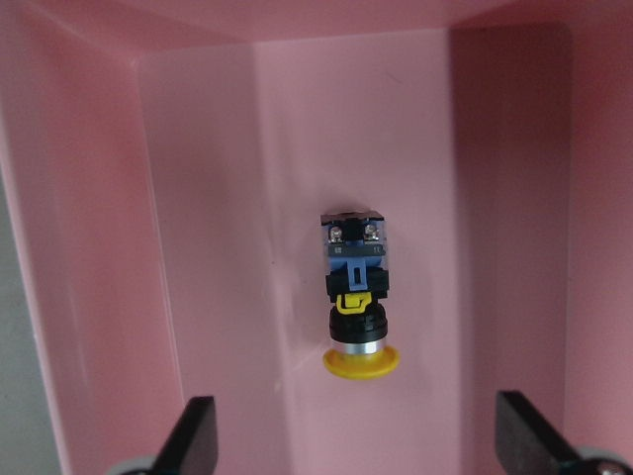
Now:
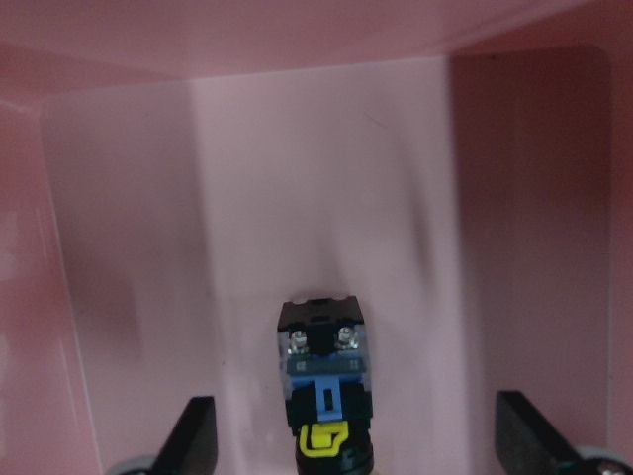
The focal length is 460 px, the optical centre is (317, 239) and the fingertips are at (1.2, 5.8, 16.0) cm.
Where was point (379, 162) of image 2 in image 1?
[395, 110]
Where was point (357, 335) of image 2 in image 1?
[378, 231]
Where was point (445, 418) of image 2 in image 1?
[441, 306]
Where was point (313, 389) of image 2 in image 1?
[346, 268]
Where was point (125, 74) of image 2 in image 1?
[206, 38]
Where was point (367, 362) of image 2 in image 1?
[385, 249]
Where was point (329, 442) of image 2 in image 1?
[358, 303]
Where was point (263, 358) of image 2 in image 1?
[303, 259]
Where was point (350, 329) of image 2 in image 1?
[373, 226]
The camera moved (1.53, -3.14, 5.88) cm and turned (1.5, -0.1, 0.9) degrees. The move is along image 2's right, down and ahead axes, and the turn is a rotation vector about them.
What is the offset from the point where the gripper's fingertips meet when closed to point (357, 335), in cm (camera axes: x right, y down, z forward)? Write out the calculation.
Same point in image 1: (378, 231)
Lens distortion: small
With the camera's turn undone = (378, 231) rotated by (-1.5, 0.1, -0.9) degrees = (379, 242)
Shift in y = 242 − 335 = -93 px
Pixels from centre = 242 − 239 = 3 px
Depth = (focal length × move down − pixels from centre × move ahead) ÷ shift = (460 × (-3.14) − 3 × 5.88) ÷ (-93) = (-1444.4 − 17.64) ÷ (-93) = -1462.04 ÷ (-93) = 15.7 cm
Right of the camera = (x − centre x) × depth ÷ focal length = (357 − 317) × 15.7 ÷ 460 = 1.4 cm
Down from the camera = (y − centre y) × depth ÷ focal length = (335 − 239) × 15.7 ÷ 460 = 3.3 cm
From the fingertips = (right, down, depth) − fingertips = (1.4, 3.3, 15.7) − (1.2, 5.8, 16.0) = (0.2, -2.5, -0.3) cm
Between the fingers? no
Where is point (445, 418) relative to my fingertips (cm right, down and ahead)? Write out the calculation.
Same point in image 1: (441, 306)
Lens distortion: small
With the camera's turn undone = (441, 306) rotated by (-1.5, 0.1, -0.9) degrees = (444, 316)
Shift in y = 316 − 418 = -102 px
Pixels from centre = 316 − 239 = 77 px
Depth = (focal length × move down − pixels from centre × move ahead) ÷ shift = (460 × (-3.14) − 77 × 5.88) ÷ (-102) = (-1444.4 − 452.76) ÷ (-102) = -1897.16 ÷ (-102) = 18.6 cm
Right of the camera = (x − centre x) × depth ÷ focal length = (445 − 317) × 18.6 ÷ 460 = 5.2 cm
Down from the camera = (y − centre y) × depth ÷ focal length = (418 − 239) × 18.6 ÷ 460 = 7.2 cm
From the fingertips = (right, down, depth) − fingertips = (5.2, 7.2, 18.6) − (1.2, 5.8, 16.0) = (4.0, 1.4, 2.6) cm
Between the fingers? no
